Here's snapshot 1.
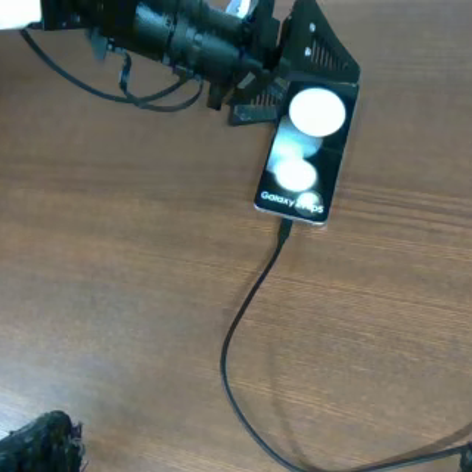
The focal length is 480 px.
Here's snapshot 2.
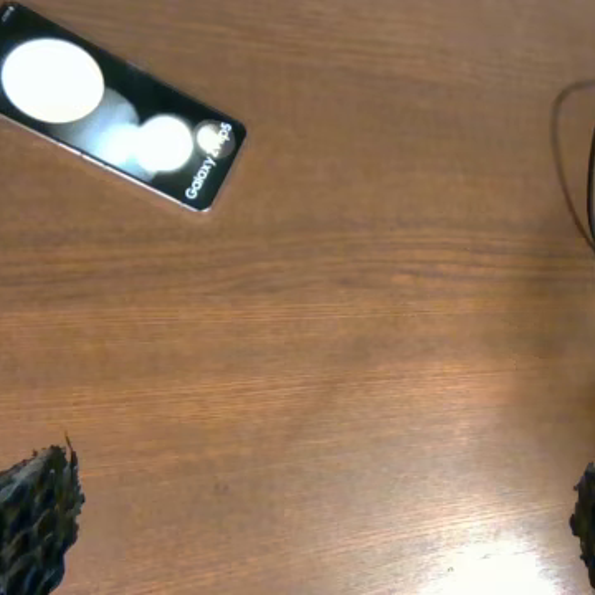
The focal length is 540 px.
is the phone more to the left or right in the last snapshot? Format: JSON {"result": "left"}
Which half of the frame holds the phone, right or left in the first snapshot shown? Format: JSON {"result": "right"}
